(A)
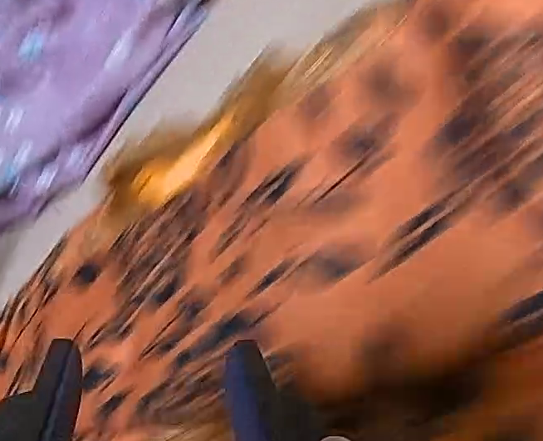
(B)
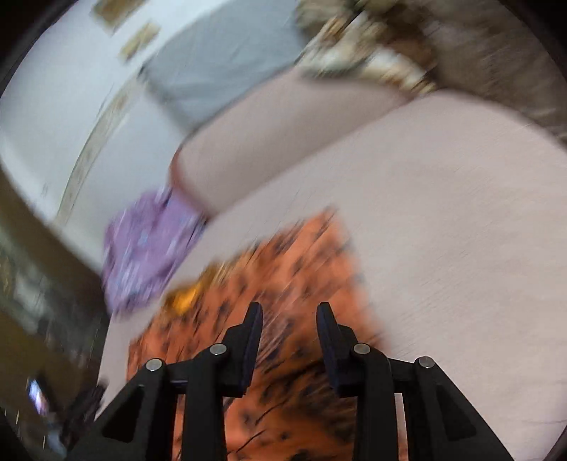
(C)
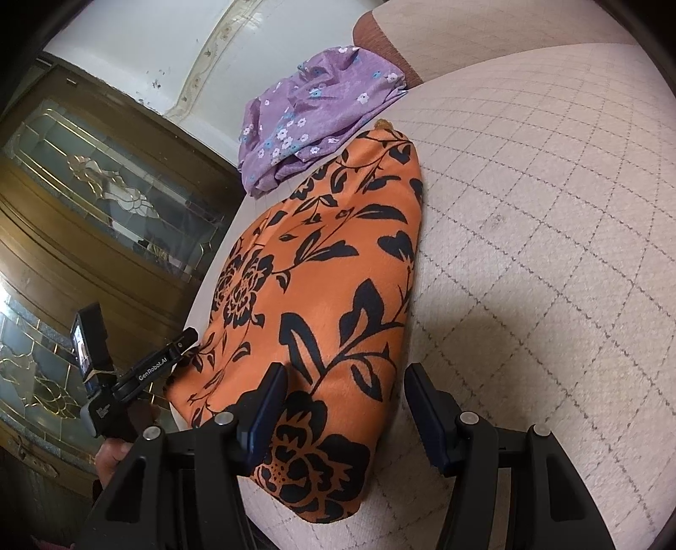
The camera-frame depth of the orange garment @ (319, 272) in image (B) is 8.3 inches.
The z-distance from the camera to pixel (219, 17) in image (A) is 17.9 inches.
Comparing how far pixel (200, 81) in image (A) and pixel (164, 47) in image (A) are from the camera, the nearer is pixel (200, 81) in image (A).
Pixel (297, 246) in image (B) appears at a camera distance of 9.6 inches.
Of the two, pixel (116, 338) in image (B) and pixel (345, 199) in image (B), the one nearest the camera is pixel (345, 199) in image (B).
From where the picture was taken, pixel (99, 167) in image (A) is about 17.4 inches away.
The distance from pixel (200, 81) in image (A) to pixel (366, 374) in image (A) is 11.8 inches.
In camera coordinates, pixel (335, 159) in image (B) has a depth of 15.3 inches.
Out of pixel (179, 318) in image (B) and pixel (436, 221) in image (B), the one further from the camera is pixel (179, 318) in image (B).
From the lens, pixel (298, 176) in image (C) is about 18.4 inches away.
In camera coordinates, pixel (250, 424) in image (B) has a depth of 5.7 inches.
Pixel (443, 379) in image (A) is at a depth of 5.8 inches.
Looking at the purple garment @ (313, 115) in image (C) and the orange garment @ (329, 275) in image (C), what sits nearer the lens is the orange garment.
